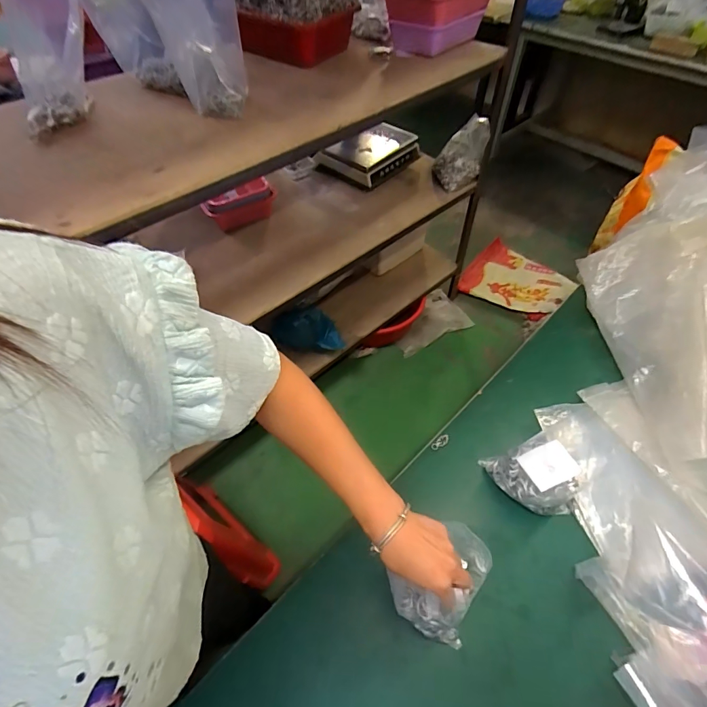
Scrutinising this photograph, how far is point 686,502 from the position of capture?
1.785 ft

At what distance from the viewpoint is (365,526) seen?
15.86 inches

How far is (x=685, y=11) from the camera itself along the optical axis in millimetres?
1613

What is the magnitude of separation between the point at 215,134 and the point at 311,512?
1.12m

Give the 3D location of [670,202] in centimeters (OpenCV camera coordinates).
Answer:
(63.8, -30.4, 79.3)

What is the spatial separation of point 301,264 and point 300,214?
0.750ft

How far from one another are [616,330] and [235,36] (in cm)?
123.5

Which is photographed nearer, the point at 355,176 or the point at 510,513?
the point at 510,513

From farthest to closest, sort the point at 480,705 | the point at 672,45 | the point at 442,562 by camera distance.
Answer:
the point at 672,45 → the point at 480,705 → the point at 442,562

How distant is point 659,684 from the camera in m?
0.44

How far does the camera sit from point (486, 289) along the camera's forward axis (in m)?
1.86

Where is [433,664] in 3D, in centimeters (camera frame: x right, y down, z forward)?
(10.1, 39.1, 49.6)

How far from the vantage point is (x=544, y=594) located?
53.7cm

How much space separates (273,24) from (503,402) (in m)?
1.13

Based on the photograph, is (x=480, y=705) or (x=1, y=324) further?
(x=480, y=705)

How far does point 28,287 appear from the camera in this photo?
0.579ft

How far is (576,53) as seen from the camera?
1.90m

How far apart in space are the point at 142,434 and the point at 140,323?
84 mm

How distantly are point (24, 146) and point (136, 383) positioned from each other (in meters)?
0.94

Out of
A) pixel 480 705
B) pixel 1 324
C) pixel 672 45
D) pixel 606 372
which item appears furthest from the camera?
pixel 672 45

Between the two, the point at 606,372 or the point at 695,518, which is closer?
the point at 695,518

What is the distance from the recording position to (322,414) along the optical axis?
0.42m

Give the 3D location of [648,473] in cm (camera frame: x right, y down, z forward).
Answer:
(44.0, 17.8, 58.7)
